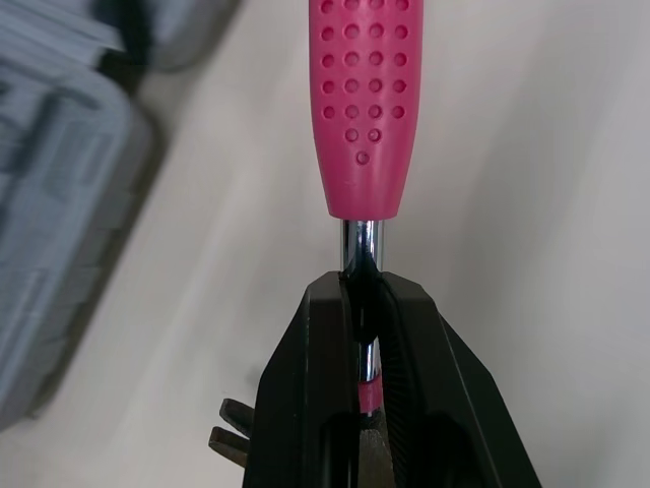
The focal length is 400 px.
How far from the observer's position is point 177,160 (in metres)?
0.13

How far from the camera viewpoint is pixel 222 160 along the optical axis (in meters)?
0.13

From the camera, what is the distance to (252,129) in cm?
12.8

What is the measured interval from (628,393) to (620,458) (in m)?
0.02

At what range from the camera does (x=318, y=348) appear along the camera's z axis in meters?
0.07

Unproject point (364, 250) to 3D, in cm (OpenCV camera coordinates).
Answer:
(0.8, 0.1, 9.1)

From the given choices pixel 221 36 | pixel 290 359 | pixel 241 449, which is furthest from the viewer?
pixel 221 36

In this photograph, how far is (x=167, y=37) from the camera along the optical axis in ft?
0.38

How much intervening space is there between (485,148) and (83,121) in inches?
4.76

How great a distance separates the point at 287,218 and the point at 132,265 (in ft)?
0.18

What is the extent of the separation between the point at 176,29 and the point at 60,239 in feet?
0.24

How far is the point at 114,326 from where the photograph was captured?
0.435 ft

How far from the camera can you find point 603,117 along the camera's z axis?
4.50 inches

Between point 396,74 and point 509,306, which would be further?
point 509,306

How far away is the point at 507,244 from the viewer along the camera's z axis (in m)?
0.12

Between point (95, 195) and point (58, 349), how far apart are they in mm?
55

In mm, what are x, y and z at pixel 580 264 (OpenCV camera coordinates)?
(73, 5, 114)

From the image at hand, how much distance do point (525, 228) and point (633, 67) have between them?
0.06 meters

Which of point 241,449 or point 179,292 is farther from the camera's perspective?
point 179,292

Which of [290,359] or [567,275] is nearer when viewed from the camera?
[290,359]

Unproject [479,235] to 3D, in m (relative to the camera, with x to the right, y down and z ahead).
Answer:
(0.045, -0.003, 0.118)

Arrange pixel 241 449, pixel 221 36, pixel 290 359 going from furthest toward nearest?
1. pixel 221 36
2. pixel 241 449
3. pixel 290 359

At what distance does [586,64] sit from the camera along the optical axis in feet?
0.38
